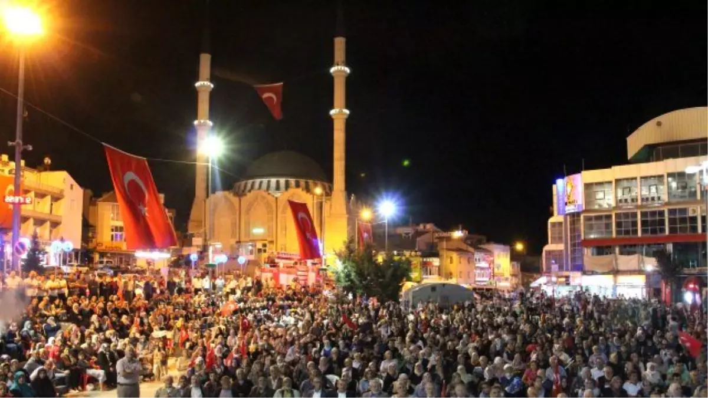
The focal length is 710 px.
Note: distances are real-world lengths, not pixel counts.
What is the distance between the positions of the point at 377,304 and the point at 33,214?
26.8 m

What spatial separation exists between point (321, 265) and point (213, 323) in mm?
36217

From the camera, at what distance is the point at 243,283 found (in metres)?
35.0

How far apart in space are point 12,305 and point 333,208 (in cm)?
5316

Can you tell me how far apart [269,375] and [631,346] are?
731 cm

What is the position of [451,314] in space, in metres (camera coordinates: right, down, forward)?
(3.14, 3.74, 23.09)

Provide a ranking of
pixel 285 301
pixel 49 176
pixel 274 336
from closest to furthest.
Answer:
pixel 274 336, pixel 285 301, pixel 49 176

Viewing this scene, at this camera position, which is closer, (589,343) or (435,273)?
(589,343)

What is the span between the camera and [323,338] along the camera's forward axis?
15688 millimetres

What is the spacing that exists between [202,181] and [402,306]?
43998mm

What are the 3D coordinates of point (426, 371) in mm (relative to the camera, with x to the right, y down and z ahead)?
(1175, 2778, 11508)

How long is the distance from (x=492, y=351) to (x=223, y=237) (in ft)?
202

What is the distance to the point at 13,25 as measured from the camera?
607 inches

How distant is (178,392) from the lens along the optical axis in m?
10.5

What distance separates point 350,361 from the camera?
1187 centimetres

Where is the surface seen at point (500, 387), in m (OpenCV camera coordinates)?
(1.84, 2.39, 9.02)

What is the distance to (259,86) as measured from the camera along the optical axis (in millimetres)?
49969

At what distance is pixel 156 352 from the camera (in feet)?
61.7

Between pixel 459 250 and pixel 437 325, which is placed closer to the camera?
pixel 437 325

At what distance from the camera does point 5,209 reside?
3650 cm

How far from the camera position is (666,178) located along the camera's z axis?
163ft

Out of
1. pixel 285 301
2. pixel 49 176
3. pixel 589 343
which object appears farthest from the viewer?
pixel 49 176

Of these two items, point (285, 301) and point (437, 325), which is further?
point (285, 301)
